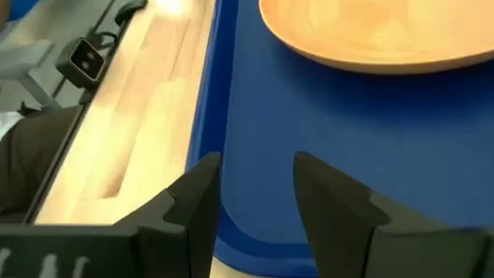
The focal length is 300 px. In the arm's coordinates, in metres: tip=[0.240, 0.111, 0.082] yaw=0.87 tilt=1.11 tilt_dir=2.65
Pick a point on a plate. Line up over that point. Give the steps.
Plate: at (384, 7)
Spot straight below the gripper: (311, 241)
Error right in the image ~ 0.094 m
Error up in the image ~ 0.169 m
Image right, in the arm's axes = (cos(yaw), sin(yaw)) = (cos(0.87), sin(0.87)) = (0.645, 0.764)
Image up, in the arm's axes = (-sin(yaw), cos(yaw)) = (-0.764, 0.645)
Move = error right * image right + error up * image up = 0.094 * (0.645, 0.764) + 0.169 * (-0.764, 0.645) = (-0.068, 0.181) m
New position = tip + move = (0.240, 0.111) + (-0.068, 0.181) = (0.172, 0.292) m
Distance to move = sqrt((-0.068)**2 + 0.181**2) = 0.193 m
Lined up before the move (within 0.02 m)? 0.193 >= 0.02, so no
